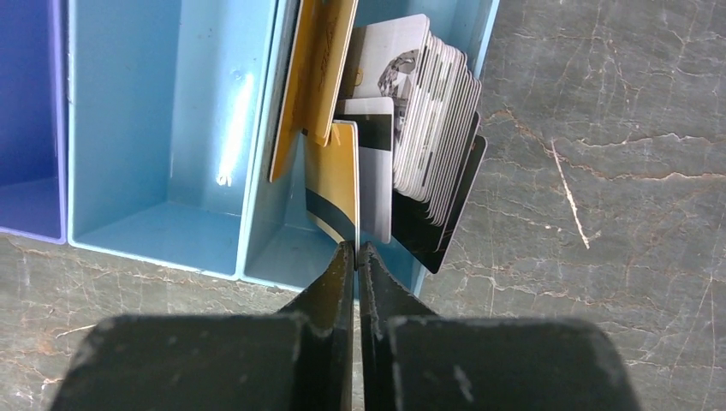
[INFO] distance from the spot at (410, 138) to the larger gold card at (312, 77): 6.1 cm
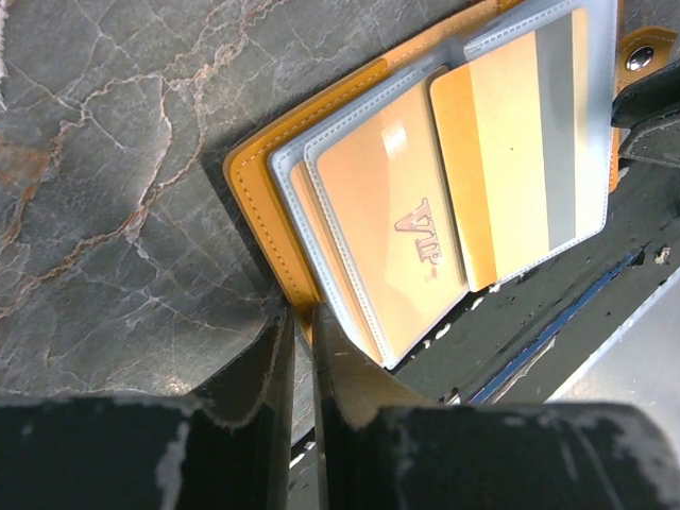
[INFO] distance from the spot at (290, 122) to the gold card marked VIP at (392, 213): 4.3 cm
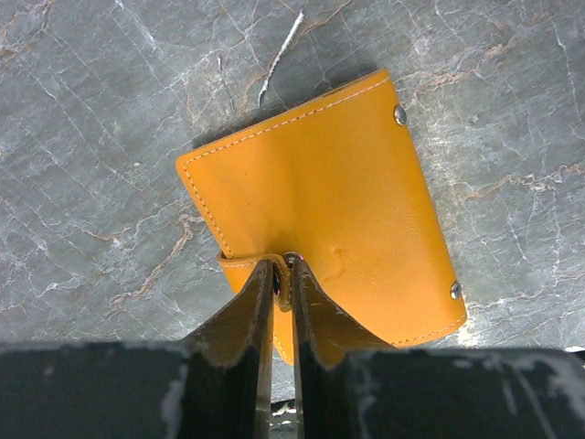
[INFO] distance from the closed orange card holder at (334, 175) to the spot at (132, 114): 7.9 cm
